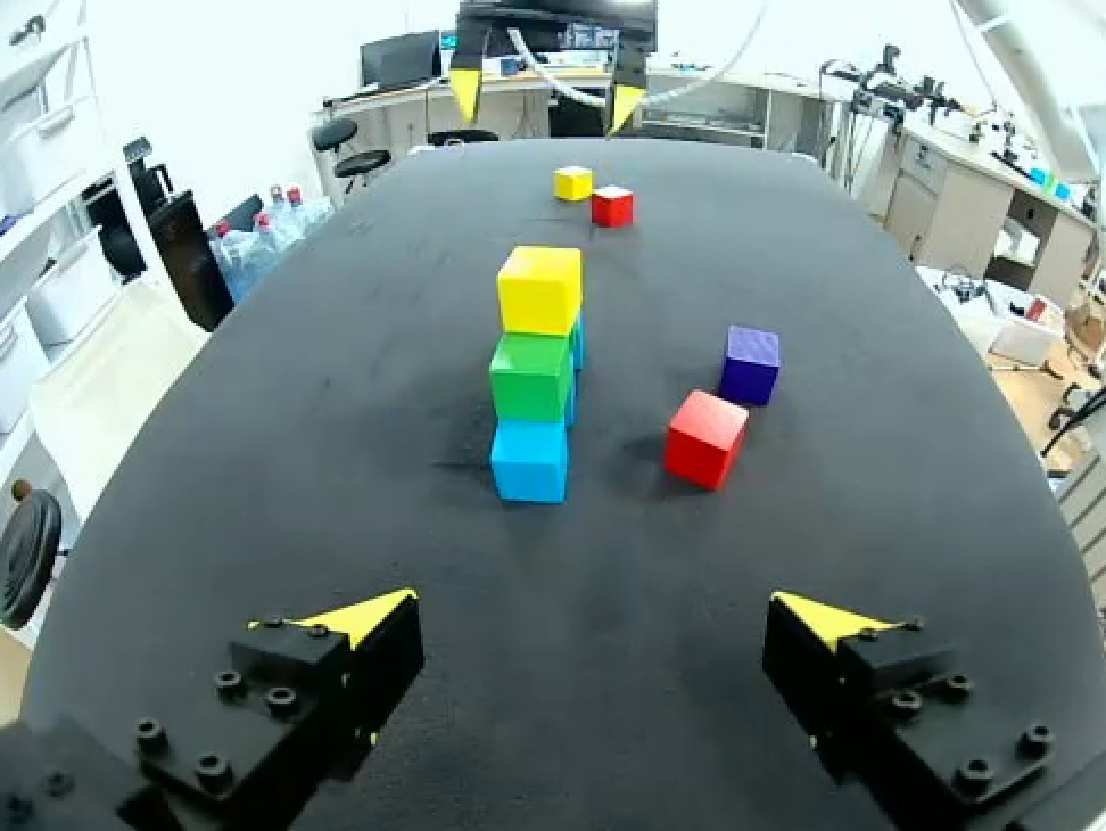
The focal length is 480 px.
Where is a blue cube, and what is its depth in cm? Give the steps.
Location: (531, 449)
Edge pixels: (490, 459), (567, 463)
Apparent span = √((567 − 490)² + (463 − 459)²) = 77 px
Physical span ≈ 3.3 cm
Distance from the camera = focal length × physical span ÷ apparent span = 480 × 3.3 ÷ 77 = 20.6 cm
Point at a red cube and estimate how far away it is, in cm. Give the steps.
Location: (708, 426)
Edge pixels: (687, 477), (721, 400)
Apparent span = √((721 − 687)² + (477 − 400)²) = 84 px
Physical span ≈ 4.0 cm
Distance from the camera = focal length × physical span ÷ apparent span = 480 × 4.0 ÷ 84 = 22.9 cm
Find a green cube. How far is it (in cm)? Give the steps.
Location: (531, 374)
Edge pixels: (531, 335), (531, 420)
Apparent span = 420 − 335 = 85 px
Physical span ≈ 3.7 cm
Distance from the camera = focal length × physical span ÷ apparent span = 480 × 3.7 ÷ 85 = 20.9 cm
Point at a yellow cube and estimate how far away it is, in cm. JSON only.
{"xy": [540, 278], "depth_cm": 19.0}
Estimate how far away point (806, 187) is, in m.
0.546
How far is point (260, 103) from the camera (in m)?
1.676
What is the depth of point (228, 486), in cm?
22.4
